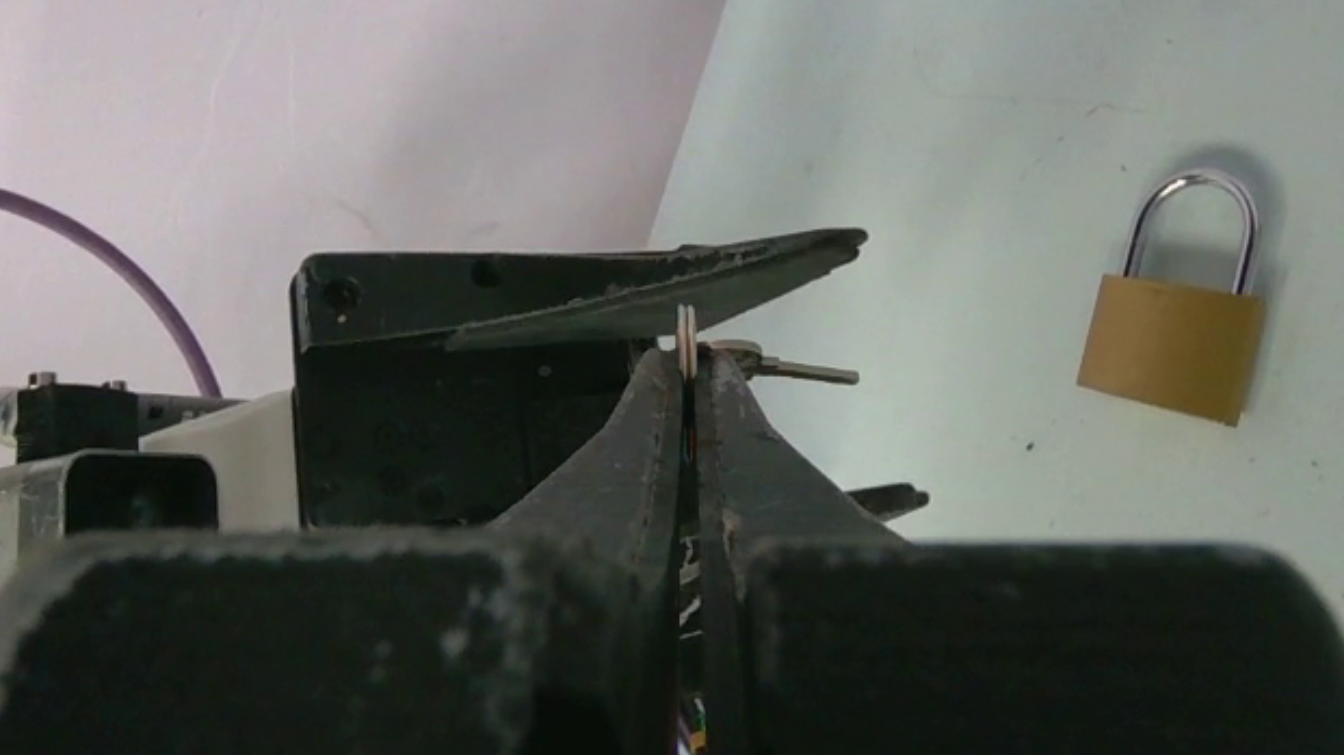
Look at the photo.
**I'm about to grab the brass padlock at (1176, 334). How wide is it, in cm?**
Around 5.5 cm across.

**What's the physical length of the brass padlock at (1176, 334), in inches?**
It's 3.9 in long.

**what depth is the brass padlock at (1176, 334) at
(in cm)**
The depth is 36.7 cm.

